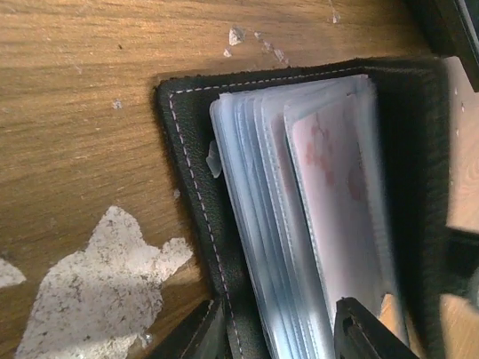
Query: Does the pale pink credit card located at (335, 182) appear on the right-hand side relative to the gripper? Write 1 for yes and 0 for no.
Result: 1
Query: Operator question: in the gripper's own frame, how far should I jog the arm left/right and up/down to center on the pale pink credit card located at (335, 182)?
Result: 1.6 centimeters right, 3.3 centimeters up
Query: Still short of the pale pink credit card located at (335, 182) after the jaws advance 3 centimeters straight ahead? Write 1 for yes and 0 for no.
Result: 0
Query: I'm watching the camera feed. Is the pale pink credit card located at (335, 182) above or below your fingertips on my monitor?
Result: above
